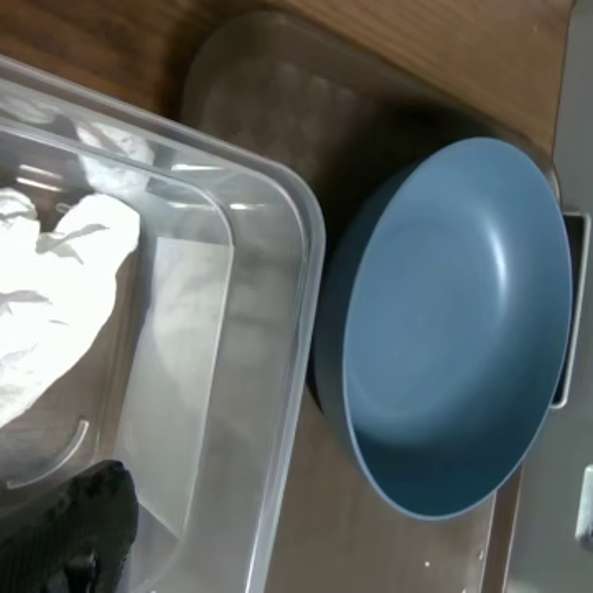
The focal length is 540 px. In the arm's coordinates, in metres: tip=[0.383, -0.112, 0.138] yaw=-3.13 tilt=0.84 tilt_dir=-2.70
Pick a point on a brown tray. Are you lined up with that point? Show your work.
Brown tray: pixel (297, 98)
Spot straight below the gripper: (93, 349)
Offset right in the picture ~ 0.094 m
Offset up in the picture ~ 0.102 m
Picture right, in the arm's axes = (cos(yaw), sin(yaw)) = (cos(-3.13), sin(-3.13)) = (-1.000, -0.012)
Picture up, in the arm's axes = (-sin(yaw), cos(yaw)) = (0.012, -1.000)
Move = offset right * picture right + offset up * picture up = 0.094 * (-1.000, -0.012) + 0.102 * (0.012, -1.000) = (-0.093, -0.103) m
Target = tip + move = (0.383, -0.112) + (-0.093, -0.103) = (0.290, -0.215) m
Length of the move = sqrt((-0.093)**2 + (-0.103)**2) = 0.139 m
Lined up (within 0.02 m)? 0.139 >= 0.02, so no
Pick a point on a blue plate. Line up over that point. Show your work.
Blue plate: pixel (443, 328)
Spot straight below the gripper: (93, 349)
Offset right in the picture ~ 0.206 m
Offset up in the picture ~ -0.020 m, after correcting for the viewing angle (in raw pixels, the point is above the landing spot)
Picture right, in the arm's axes = (cos(yaw), sin(yaw)) = (cos(-3.13), sin(-3.13)) = (-1.000, -0.012)
Picture up, in the arm's axes = (-sin(yaw), cos(yaw)) = (0.012, -1.000)
Move = offset right * picture right + offset up * picture up = 0.206 * (-1.000, -0.012) + (-0.020) * (0.012, -1.000) = (-0.206, 0.018) m
Target = tip + move = (0.383, -0.112) + (-0.206, 0.018) = (0.177, -0.094) m
Length of the move = sqrt((-0.206)**2 + 0.018**2) = 0.207 m
Already lined up (within 0.02 m)? 0.207 >= 0.02, so no
